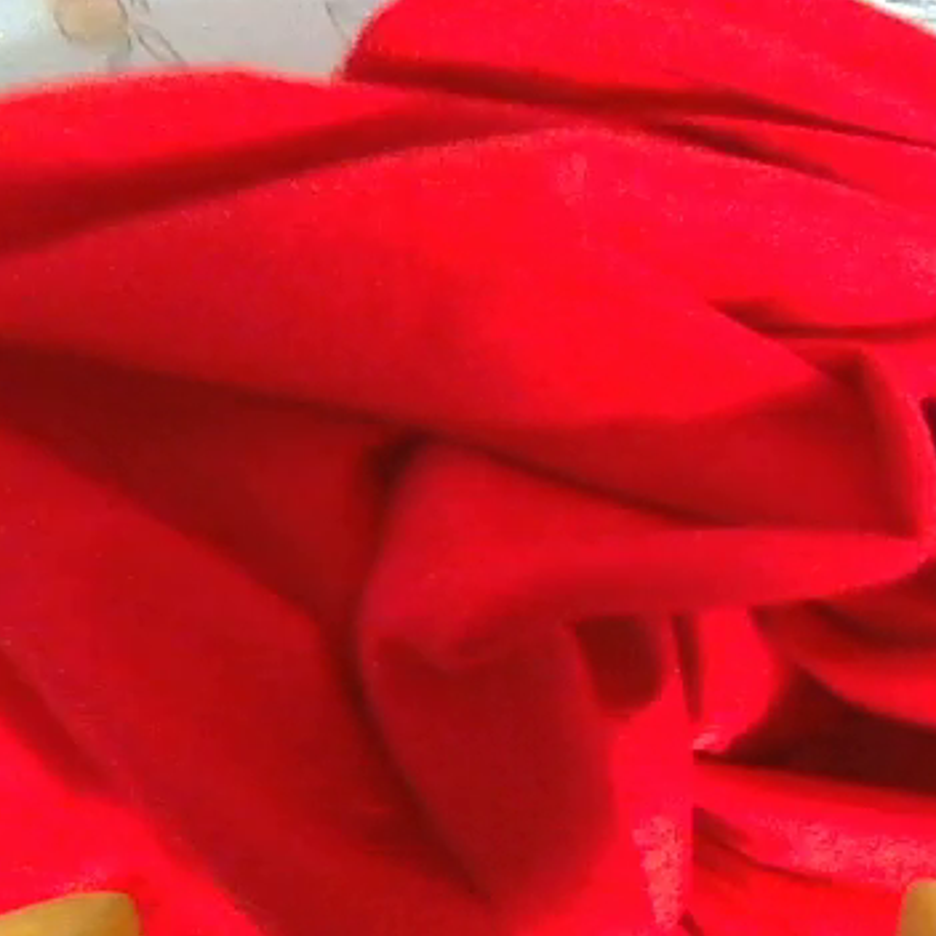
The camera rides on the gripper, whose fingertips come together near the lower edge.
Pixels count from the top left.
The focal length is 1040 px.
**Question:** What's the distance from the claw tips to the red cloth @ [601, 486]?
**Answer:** 5.7 cm

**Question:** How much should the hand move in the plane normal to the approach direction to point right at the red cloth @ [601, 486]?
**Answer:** 1.1 cm to the right; 2.3 cm up

